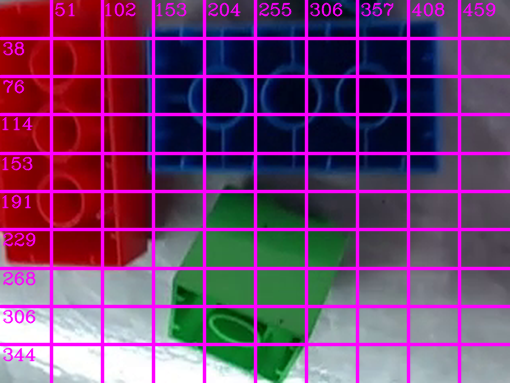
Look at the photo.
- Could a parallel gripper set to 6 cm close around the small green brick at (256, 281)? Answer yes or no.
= Yes
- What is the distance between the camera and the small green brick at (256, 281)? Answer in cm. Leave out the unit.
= 14.0
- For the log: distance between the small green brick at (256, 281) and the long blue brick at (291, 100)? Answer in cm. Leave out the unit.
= 3.9
